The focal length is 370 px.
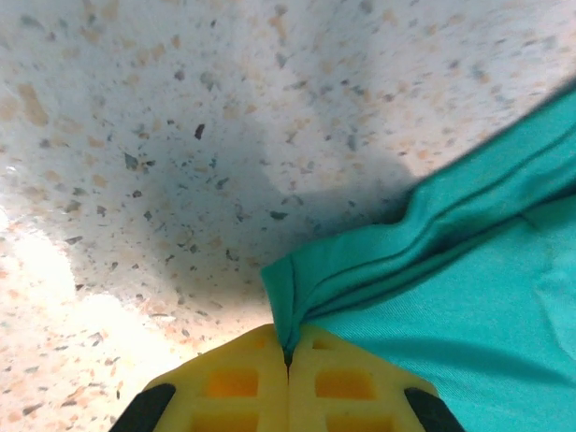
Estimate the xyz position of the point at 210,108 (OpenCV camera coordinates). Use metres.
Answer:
(-0.017, -0.023, 0.078)

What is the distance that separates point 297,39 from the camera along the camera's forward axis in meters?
0.078

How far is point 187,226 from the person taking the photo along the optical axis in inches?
3.41

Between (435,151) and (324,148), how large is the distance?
3.3 cm

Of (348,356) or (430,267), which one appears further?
(430,267)

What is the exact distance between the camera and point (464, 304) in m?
0.117

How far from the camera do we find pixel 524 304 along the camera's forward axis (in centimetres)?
12.5

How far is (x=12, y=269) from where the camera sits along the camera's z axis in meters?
0.078

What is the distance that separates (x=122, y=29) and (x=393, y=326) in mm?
103

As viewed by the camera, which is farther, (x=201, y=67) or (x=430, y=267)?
(x=430, y=267)

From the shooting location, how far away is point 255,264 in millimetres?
97

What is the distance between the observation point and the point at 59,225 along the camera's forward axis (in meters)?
0.078

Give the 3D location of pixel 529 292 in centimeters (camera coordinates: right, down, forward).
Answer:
(8.2, 2.6, 12.3)

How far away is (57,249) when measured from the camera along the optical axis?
0.079 metres

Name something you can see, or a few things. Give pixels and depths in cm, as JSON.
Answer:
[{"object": "teal hem", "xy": [378, 261], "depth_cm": 10.4}]

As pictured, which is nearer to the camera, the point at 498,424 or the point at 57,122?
the point at 57,122

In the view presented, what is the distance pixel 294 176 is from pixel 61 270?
5.8 centimetres
